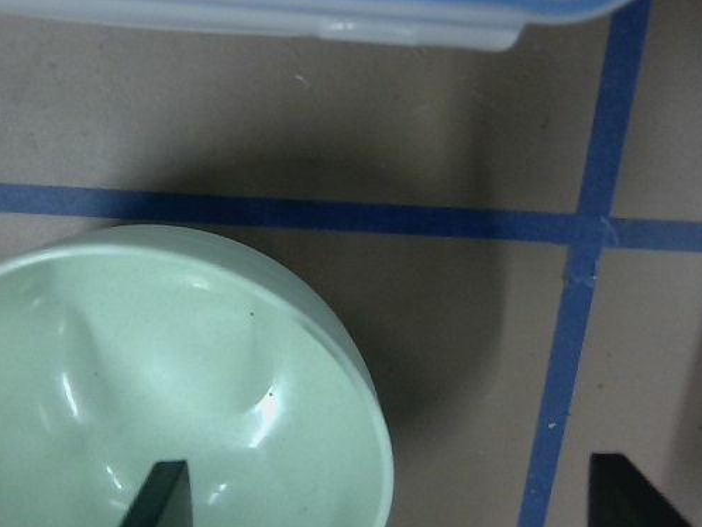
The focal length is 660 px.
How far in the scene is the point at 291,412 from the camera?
0.226m

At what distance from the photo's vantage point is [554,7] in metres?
0.103

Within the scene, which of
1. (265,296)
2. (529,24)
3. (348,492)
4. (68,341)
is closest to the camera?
(265,296)

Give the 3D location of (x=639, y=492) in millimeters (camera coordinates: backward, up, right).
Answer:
(-128, -44, 55)

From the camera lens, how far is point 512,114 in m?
0.188

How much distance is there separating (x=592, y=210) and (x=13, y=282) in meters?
0.169

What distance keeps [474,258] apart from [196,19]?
122 millimetres

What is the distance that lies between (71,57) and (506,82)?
12.6 centimetres

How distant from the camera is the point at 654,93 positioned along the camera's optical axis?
18.3cm

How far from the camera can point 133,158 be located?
200 millimetres

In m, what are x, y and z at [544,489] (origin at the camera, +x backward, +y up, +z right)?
(-0.246, -0.083, 0.071)

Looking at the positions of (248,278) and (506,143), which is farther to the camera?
(506,143)

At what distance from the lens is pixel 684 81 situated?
0.181 m

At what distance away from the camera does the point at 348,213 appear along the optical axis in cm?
20.3

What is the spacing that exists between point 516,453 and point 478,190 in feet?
0.331

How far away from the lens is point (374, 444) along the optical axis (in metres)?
0.175

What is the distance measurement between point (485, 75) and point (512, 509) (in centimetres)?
16.1

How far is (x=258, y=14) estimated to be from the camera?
110mm

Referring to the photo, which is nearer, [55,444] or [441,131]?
[441,131]

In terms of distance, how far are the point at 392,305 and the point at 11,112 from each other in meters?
0.133

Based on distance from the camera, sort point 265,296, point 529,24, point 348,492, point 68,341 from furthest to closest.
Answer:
point 68,341, point 348,492, point 529,24, point 265,296

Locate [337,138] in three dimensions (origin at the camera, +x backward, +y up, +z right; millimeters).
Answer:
(-193, 37, -4)

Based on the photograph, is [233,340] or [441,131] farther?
[233,340]
